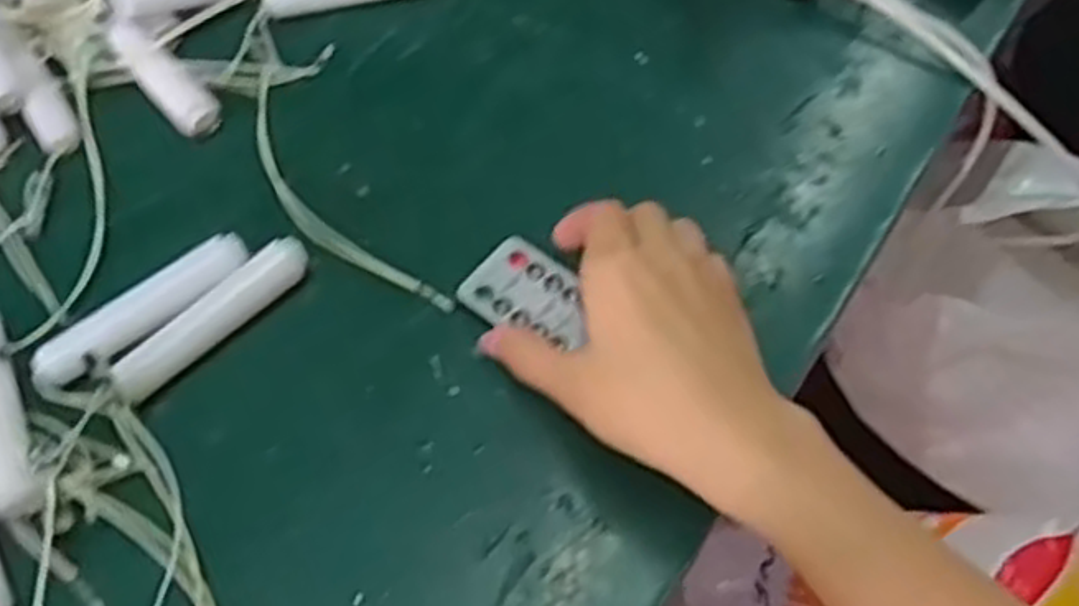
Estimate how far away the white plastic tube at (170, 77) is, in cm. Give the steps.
Edge pixels: (108, 23), (213, 131)
Real size ≈ 7.2 cm
Size in the image = sqrt((213 - 108)^2 + (131 - 23)^2) = 151 px
Focal length ≈ 1060 px
Distance = focal length * real size / size in the image = 1060 * 7.2 / 151 = 50.5 cm
